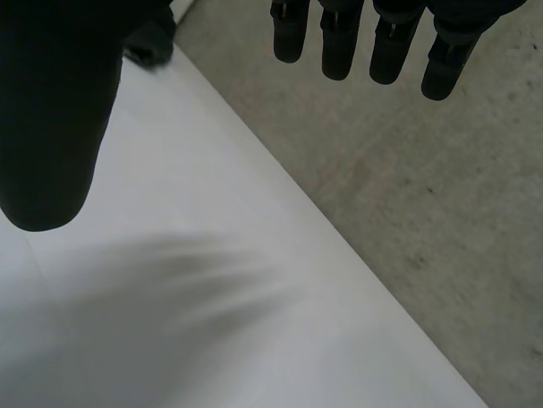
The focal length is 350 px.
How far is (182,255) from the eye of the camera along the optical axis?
245 millimetres

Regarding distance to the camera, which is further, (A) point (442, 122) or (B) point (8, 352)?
(A) point (442, 122)

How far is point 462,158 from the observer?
1.879ft

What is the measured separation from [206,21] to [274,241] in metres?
0.70

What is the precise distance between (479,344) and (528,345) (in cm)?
6.4

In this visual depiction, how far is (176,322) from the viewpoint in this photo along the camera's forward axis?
0.20 metres

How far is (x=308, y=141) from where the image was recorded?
70.5 cm

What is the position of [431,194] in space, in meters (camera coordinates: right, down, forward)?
(0.270, -0.016, 0.591)

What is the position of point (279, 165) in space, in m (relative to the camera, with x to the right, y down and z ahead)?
(0.016, -0.078, 0.707)

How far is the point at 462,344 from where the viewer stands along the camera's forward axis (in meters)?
0.55

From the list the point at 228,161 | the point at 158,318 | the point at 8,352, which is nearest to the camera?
the point at 8,352

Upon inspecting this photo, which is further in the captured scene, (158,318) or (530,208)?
(530,208)

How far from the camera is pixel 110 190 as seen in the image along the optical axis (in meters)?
0.24

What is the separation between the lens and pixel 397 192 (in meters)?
0.62

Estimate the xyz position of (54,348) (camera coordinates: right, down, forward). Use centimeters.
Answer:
(-8.8, 5.9, 14.2)

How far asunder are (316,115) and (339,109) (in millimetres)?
48

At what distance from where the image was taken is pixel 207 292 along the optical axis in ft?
0.77

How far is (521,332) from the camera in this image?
0.52 m

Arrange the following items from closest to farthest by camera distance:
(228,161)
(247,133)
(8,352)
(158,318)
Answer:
(8,352) < (158,318) < (228,161) < (247,133)

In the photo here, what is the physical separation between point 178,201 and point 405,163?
0.45 metres

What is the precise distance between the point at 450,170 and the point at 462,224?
9.0 cm

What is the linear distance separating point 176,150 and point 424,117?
0.44m
